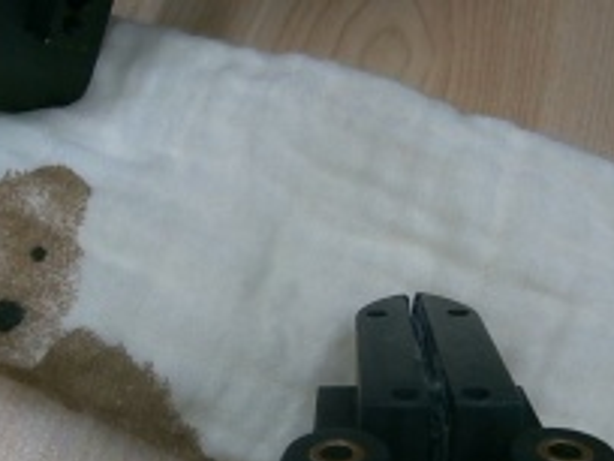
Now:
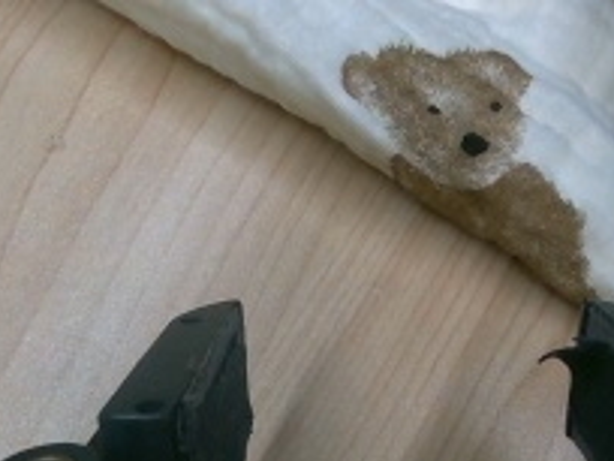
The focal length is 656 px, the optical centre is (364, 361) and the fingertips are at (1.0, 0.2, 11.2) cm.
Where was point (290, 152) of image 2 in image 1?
out of view
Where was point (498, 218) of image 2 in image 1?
[68, 396]
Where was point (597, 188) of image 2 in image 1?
[190, 335]
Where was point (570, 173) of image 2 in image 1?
[147, 325]
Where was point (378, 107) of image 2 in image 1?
out of view
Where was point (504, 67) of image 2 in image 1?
[51, 191]
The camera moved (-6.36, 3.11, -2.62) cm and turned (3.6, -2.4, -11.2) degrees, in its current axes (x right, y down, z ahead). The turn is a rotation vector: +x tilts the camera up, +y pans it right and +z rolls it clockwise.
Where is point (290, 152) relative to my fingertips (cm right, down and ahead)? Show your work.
In image 1: out of view, so can't triangulate
Depth ≈ 14.1 cm
Right of the camera = (x - centre x) * depth / focal length = (290 - 364) * 14.1 / 656 = -1.6 cm
Down from the camera = (y - centre y) * depth / focal length = (152 - 361) * 14.1 / 656 = -4.5 cm
Offset = (right, down, depth) - fingertips = (-1.6, -4.5, 14.1) - (1.0, 0.2, 11.2) = (-2.6, -4.7, 2.9) cm
Between the fingers? no
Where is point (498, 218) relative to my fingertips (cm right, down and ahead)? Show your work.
In image 1: (68, 396)
Lens distortion: small
With the camera's turn undone = (68, 396) rotated by (-3.6, 2.4, 11.2) degrees = (95, 381)
Disparity in x = 95 - 498 = -403 px
Pixels from centre = 95 - 364 = -269 px
Depth = (focal length * move right - pixels from centre * move ahead) / disparity = (656 * (-6.36) - (-269) * (-2.62)) / (-403) = (-4172.16 - 704.78) / (-403) = -4876.94 / (-403) = 12.1 cm
Right of the camera = (x - centre x) * depth / focal length = (498 - 364) * 12.1 / 656 = 2.5 cm
Down from the camera = (y - centre y) * depth / focal length = (218 - 361) * 12.1 / 656 = -2.6 cm
Offset = (right, down, depth) - fingertips = (2.5, -2.6, 12.1) - (1.0, 0.2, 11.2) = (1.5, -2.8, 0.9) cm
Between the fingers? no
